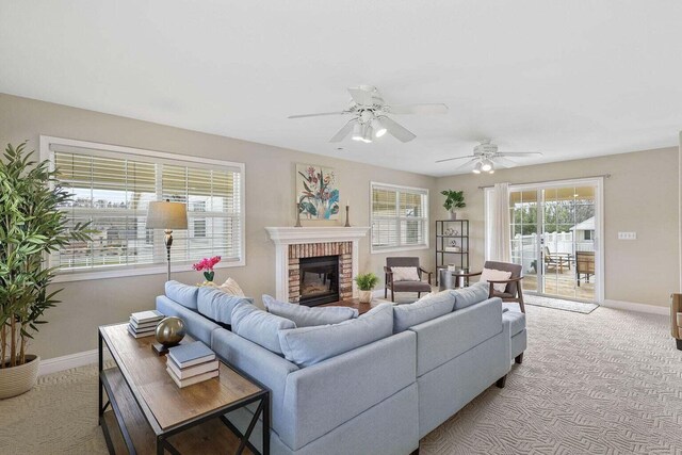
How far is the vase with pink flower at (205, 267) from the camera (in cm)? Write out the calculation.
Edges: (192, 264), (217, 264)
Actual size ~ 27.7 cm
Size in pixels = 217 - 192 = 25 px
Focal length ~ 320 px
Depth = focal length * actual size / size in pixels = 320 * 27.7 / 25 = 354.6 cm
